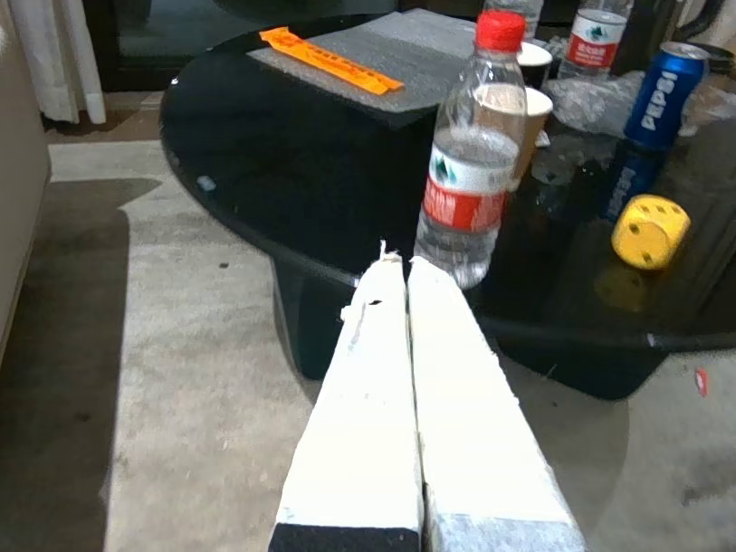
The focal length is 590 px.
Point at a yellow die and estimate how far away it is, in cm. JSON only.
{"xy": [651, 227], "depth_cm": 51.4}
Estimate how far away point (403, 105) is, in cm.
79.0
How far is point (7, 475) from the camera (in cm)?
81.4
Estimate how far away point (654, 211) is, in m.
0.52
